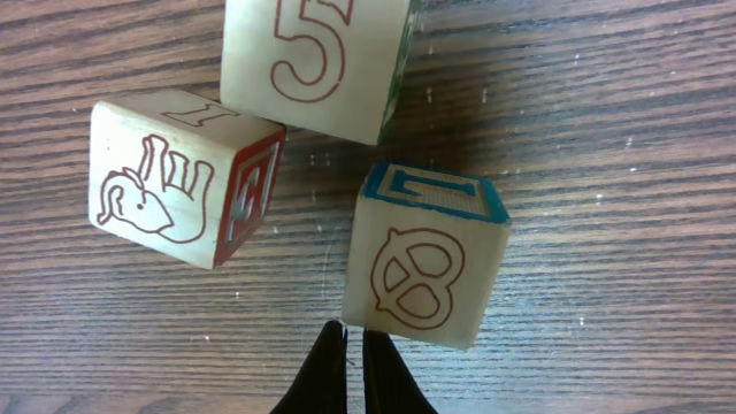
From this vantage point, how far off is the point at x=139, y=45? Measure in meters. Tell me briefly. Answer: About 0.097 m.
Depth reading at the point at x=377, y=278? Measure in meters. Tell me briefly. Answer: That's 0.075 m.
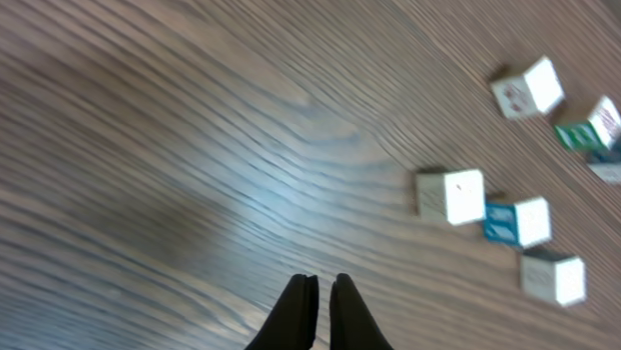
From this vantage point, how far off is the point at x=217, y=304? Measure in meters. Tell me briefly. Answer: About 0.178 m.
Depth reading at the point at x=322, y=211? Measure in meters. Tell me briefly. Answer: That's 0.200 m.
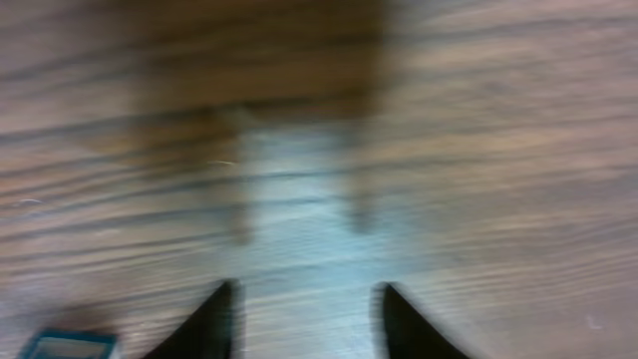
From this vantage point, how far off is the point at x=142, y=234? Measure in meters. Tell me briefly. Answer: About 0.101 m.
Depth reading at the point at x=415, y=23? Measure in meters. Tell me briefly. Answer: That's 0.074 m.
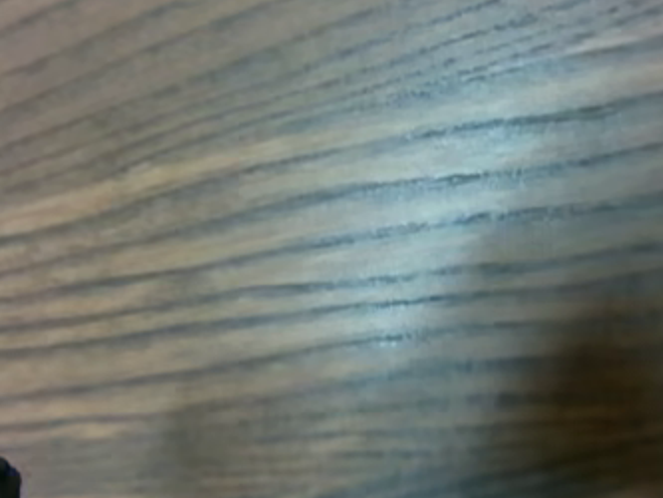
From this vantage point, how far off is the point at x=524, y=50? Measure in meters. Tell me briefly. Answer: About 0.121 m.
Depth reading at the point at x=74, y=40? Measure in meters. Tell me briefly. Answer: That's 0.146 m.
